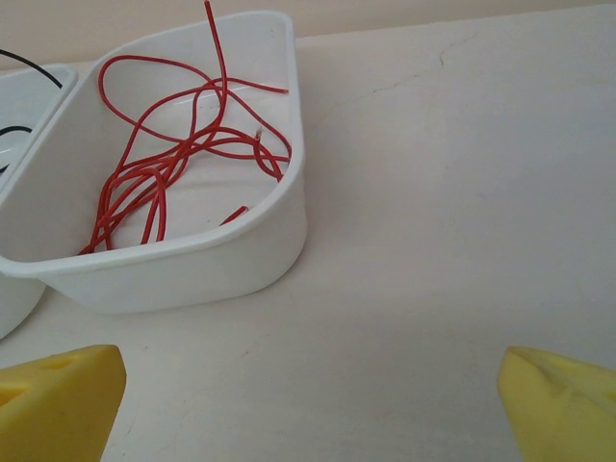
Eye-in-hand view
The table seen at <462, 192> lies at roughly nine inches from the camera.
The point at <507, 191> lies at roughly eight inches from the camera.
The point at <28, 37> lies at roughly nineteen inches from the camera.
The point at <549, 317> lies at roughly seven inches from the camera.
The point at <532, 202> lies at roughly eight inches from the camera.
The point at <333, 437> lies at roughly six inches from the camera.
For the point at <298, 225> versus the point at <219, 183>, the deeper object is the point at <219, 183>.
